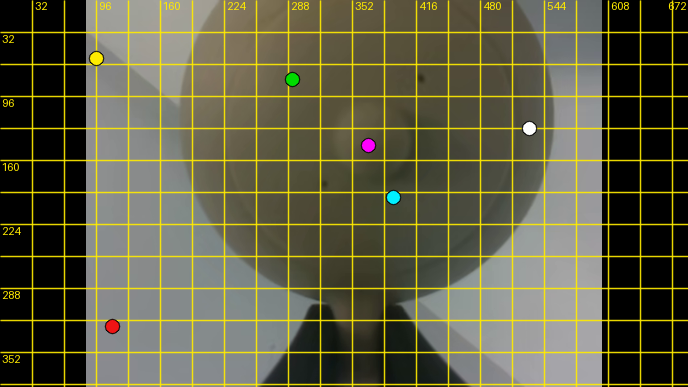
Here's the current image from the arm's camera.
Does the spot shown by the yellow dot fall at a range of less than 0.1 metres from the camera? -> No
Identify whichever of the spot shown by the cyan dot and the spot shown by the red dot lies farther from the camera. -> The spot shown by the red dot
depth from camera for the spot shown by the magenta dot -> Roughly 0.096 metres
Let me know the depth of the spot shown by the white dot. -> Roughly 0.103 metres
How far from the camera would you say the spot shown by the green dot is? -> Roughly 0.094 metres
